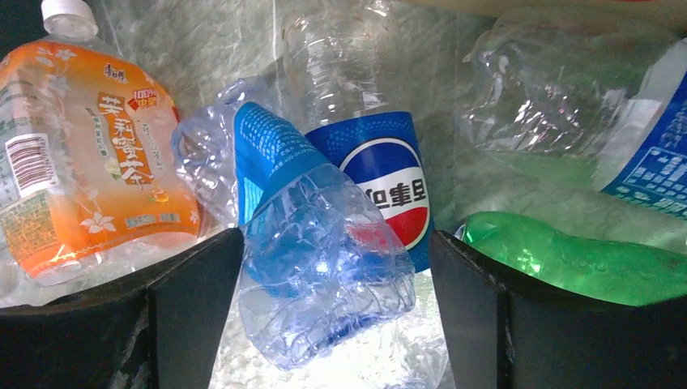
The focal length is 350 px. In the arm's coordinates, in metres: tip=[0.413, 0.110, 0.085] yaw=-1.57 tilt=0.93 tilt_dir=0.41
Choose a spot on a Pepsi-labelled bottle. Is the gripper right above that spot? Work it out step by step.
Pepsi-labelled bottle: at (381, 170)
Going straight down, the gripper lands at: (336, 237)
Offset right in the image ≈ 0.011 m
Offset up in the image ≈ 0.028 m
Image right, in the arm's axes = (cos(yaw), sin(yaw)) = (cos(-1.57), sin(-1.57)) = (0.001, -1.000)
Image up, in the arm's axes = (-sin(yaw), cos(yaw)) = (1.000, 0.001)
Move = offset right × image right + offset up × image up = 0.011 × (0.001, -1.000) + 0.028 × (1.000, 0.001) = (0.028, -0.011) m
Goal = tip + move = (0.413, 0.110) + (0.028, -0.011) = (0.441, 0.099) m
Distance to move = √(0.028² + (-0.011)²) = 0.030 m
Lined up (within 0.02 m)? 0.030 ≥ 0.02, so no
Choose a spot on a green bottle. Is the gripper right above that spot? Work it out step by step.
Green bottle: at (567, 259)
Going straight down, the gripper lands at: (336, 237)
Offset right in the image ≈ 0.088 m
Offset up in the image ≈ -0.014 m
Image right, in the arm's axes = (cos(yaw), sin(yaw)) = (cos(-1.57), sin(-1.57)) = (0.001, -1.000)
Image up, in the arm's axes = (-sin(yaw), cos(yaw)) = (1.000, 0.001)
Move = offset right × image right + offset up × image up = 0.088 × (0.001, -1.000) + (-0.014) × (1.000, 0.001) = (-0.014, -0.088) m
Goal = tip + move = (0.413, 0.110) + (-0.014, -0.088) = (0.399, 0.022) m
Distance to move = √((-0.014)² + (-0.088)²) = 0.089 m
Lined up (within 0.02 m)? 0.089 ≥ 0.02, so no
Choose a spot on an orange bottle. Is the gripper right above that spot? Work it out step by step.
Orange bottle: at (89, 154)
Going straight down, the gripper lands at: (336, 237)
Offset right in the image ≈ -0.161 m
Offset up in the image ≈ 0.039 m
Image right, in the arm's axes = (cos(yaw), sin(yaw)) = (cos(-1.57), sin(-1.57)) = (0.001, -1.000)
Image up, in the arm's axes = (-sin(yaw), cos(yaw)) = (1.000, 0.001)
Move = offset right × image right + offset up × image up = -0.161 × (0.001, -1.000) + 0.039 × (1.000, 0.001) = (0.039, 0.161) m
Goal = tip + move = (0.413, 0.110) + (0.039, 0.161) = (0.452, 0.271) m
Distance to move = √(0.039² + 0.161²) = 0.166 m
Lined up (within 0.02 m)? 0.166 ≥ 0.02, so no
